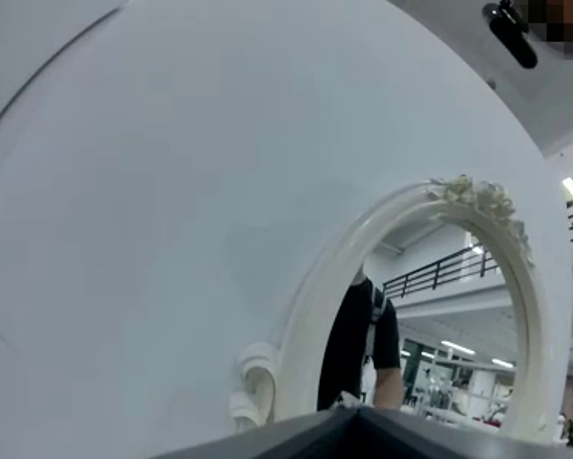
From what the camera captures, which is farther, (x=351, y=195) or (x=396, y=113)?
(x=396, y=113)

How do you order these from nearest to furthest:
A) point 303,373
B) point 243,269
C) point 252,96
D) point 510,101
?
point 303,373, point 243,269, point 252,96, point 510,101

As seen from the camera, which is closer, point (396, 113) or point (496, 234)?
point (496, 234)

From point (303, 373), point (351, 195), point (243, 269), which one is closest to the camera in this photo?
point (303, 373)

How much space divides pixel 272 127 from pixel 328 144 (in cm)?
9.3

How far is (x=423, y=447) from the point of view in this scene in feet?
0.140

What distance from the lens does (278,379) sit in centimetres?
22.8

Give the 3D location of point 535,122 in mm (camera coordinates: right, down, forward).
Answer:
(3841, -2162, 2507)

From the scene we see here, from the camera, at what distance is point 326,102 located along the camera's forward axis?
1.405 feet

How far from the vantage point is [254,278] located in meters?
0.298

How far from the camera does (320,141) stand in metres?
0.387

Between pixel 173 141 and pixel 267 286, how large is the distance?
0.273 m

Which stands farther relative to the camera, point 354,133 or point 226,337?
point 354,133

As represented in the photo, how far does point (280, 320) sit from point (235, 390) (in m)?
0.105

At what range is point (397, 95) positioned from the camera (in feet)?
1.571

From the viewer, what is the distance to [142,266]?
0.979ft

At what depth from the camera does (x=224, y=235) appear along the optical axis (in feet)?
1.035

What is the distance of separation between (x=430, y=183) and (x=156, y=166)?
42.9 centimetres

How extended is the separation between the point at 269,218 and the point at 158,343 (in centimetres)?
21.3

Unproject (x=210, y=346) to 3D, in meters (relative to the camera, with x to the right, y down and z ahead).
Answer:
(-0.099, 0.137, 0.265)

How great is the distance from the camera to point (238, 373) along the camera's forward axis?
0.253 metres

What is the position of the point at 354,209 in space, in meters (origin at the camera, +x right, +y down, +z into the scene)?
(0.100, -0.033, 0.345)

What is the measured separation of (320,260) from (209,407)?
0.772ft
